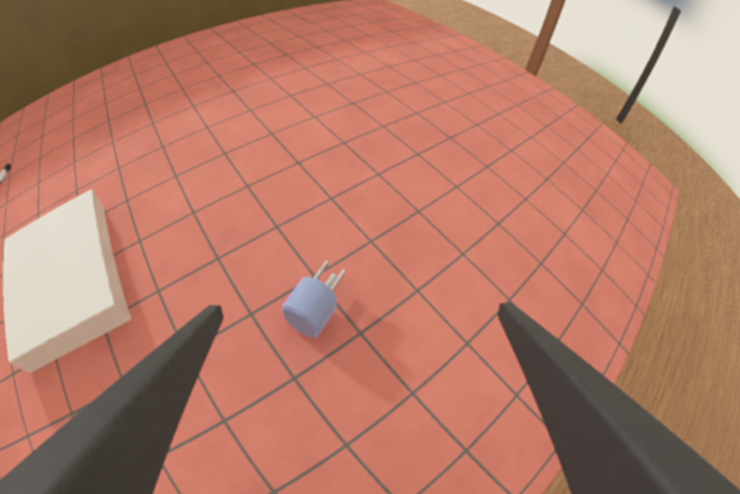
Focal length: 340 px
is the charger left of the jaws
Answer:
Yep.
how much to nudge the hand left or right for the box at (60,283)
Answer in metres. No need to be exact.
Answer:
0.22m left.
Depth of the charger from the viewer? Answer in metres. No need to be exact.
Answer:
0.19m.
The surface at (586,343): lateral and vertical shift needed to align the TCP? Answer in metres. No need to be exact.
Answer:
0.18m right and 0.09m down.
